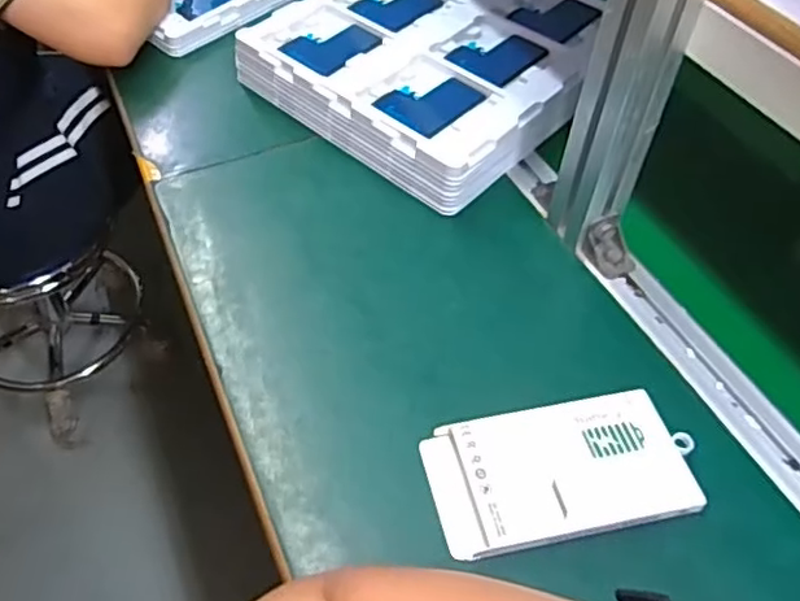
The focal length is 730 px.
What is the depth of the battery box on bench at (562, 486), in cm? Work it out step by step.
Endpoints: (431, 497), (693, 440)
Real size ≈ 16.8 cm
Apparent size = √((693 − 431)² + (497 − 440)²) = 268 px
Distance = focal length × real size ÷ apparent size = 730 × 16.8 ÷ 268 = 45.8 cm
